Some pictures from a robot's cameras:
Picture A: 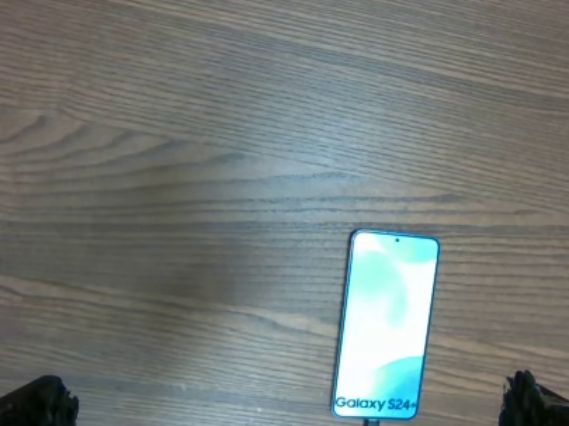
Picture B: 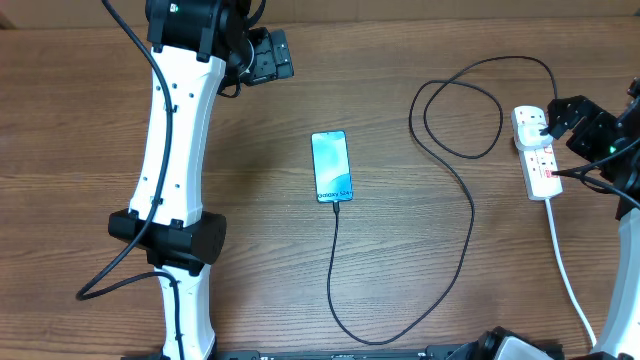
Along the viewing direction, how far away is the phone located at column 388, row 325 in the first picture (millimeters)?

379

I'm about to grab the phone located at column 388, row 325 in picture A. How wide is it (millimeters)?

73

